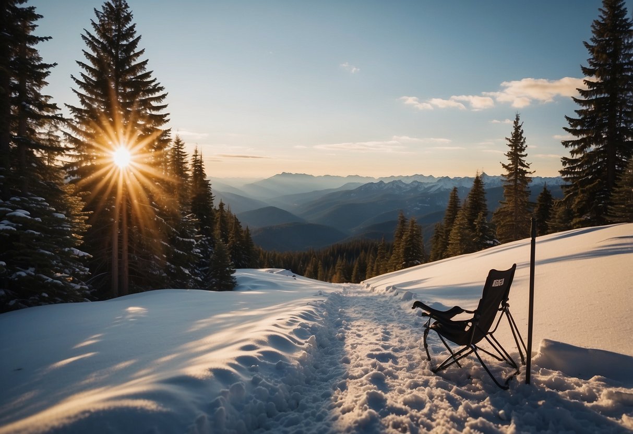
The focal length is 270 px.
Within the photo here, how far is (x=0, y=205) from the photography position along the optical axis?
28.7 feet

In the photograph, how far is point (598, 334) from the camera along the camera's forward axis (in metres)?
3.98

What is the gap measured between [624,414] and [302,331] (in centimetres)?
473

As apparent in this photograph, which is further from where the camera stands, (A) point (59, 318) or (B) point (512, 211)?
(B) point (512, 211)

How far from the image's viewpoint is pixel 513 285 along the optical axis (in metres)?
7.20

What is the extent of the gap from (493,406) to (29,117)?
17.0 m

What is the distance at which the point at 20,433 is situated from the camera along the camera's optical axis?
2.30 m

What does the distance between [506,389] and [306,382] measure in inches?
105

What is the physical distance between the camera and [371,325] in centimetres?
684

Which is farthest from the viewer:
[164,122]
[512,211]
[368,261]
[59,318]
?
[368,261]

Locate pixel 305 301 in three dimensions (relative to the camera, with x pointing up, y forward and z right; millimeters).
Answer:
(-3026, 9852, -412)

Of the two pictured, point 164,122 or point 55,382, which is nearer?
point 55,382

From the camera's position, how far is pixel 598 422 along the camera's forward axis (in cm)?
284

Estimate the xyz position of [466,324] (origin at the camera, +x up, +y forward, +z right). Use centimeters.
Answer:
(-157, 402, 220)

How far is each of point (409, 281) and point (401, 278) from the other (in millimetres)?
2307

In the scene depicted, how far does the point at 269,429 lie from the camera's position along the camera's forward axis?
122 inches

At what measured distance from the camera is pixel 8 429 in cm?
242

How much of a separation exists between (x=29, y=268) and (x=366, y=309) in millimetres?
10835

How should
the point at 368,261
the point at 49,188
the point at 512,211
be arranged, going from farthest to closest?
the point at 368,261, the point at 512,211, the point at 49,188

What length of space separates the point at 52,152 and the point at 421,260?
127 feet

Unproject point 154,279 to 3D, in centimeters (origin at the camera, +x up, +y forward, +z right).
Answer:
(-377, 1658, -978)

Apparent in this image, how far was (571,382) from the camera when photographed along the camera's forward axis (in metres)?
3.42

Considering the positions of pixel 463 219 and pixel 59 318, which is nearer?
pixel 59 318
